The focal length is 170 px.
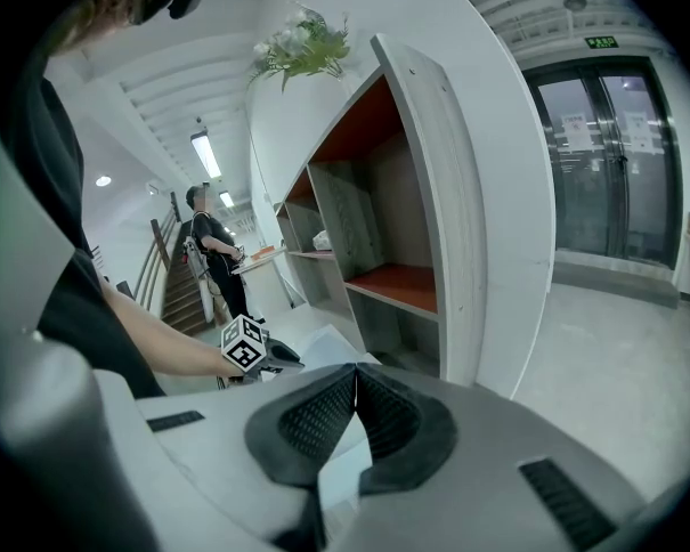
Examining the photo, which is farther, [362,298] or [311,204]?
[311,204]

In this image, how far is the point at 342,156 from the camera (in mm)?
324

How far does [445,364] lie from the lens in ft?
0.65

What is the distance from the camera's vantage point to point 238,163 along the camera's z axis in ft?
8.12

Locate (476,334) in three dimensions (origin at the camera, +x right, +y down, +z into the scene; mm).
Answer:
(216, 98, 233)

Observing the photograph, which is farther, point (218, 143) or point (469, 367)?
point (218, 143)

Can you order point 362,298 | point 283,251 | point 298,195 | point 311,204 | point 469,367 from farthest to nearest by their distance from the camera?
1. point 283,251
2. point 311,204
3. point 298,195
4. point 362,298
5. point 469,367

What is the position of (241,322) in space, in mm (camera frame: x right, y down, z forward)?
(-215, 95, 324)

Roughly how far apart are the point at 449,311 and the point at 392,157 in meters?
0.29

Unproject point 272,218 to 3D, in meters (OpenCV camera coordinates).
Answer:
(-0.827, -0.647, 1.825)

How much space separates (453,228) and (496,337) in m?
0.24

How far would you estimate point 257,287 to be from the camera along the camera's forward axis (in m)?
1.45

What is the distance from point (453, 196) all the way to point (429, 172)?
4.3 cm

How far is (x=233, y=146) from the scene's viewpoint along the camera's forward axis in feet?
6.66

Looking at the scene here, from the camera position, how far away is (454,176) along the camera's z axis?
0.15 metres

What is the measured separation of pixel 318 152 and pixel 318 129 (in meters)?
0.29

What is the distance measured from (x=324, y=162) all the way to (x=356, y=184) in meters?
0.09

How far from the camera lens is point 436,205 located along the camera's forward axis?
13.8 cm

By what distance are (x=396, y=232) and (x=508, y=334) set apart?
0.30 meters

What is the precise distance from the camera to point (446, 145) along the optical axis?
13.6cm

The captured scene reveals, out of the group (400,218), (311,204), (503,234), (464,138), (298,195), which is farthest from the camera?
(311,204)

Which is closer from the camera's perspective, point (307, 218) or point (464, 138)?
point (464, 138)

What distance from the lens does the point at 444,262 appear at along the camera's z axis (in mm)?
154
